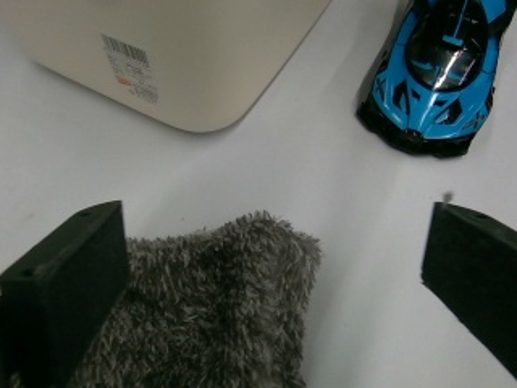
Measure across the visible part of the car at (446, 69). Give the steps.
Real span: about 6.5 cm
Edge pixels: (390, 44), (493, 90)
Apparent span = sqrt((493 - 390)^2 + (90 - 44)^2) = 113 px
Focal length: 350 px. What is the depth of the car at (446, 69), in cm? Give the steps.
Distance = focal length * real span / apparent span = 350 * 6.5 / 113 = 20.1 cm
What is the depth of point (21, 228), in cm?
18.4
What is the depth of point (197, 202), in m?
0.191
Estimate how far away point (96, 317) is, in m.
0.078
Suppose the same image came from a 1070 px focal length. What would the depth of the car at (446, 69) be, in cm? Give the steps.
Distance = focal length * real span / apparent span = 1070 * 6.5 / 113 = 61.5 cm
